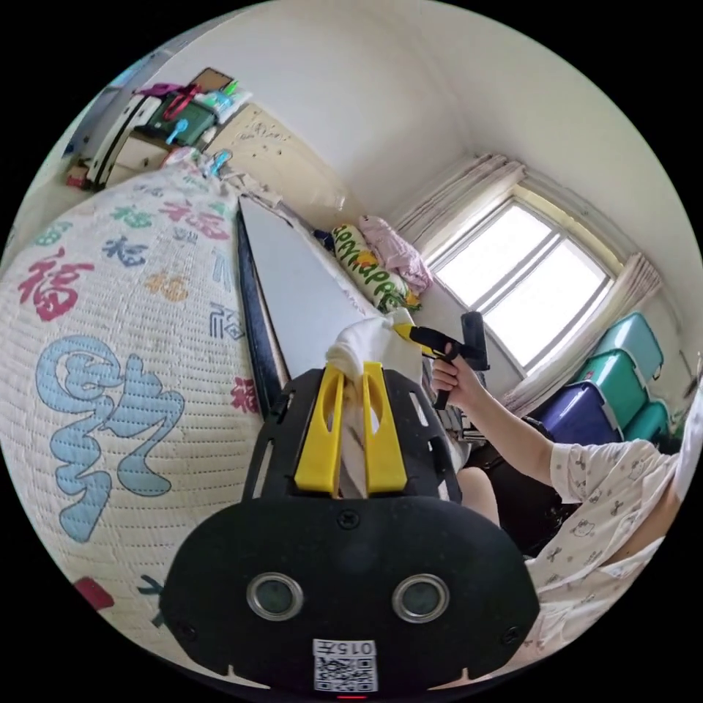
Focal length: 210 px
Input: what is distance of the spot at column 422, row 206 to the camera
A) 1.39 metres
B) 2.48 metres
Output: B
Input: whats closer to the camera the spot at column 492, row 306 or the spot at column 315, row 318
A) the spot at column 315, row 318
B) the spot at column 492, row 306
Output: A
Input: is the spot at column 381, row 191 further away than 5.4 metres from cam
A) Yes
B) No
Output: B
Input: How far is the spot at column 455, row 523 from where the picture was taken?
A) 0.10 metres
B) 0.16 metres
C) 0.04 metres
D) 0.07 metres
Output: C
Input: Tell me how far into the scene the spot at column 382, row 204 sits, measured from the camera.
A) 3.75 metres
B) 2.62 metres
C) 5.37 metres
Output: B
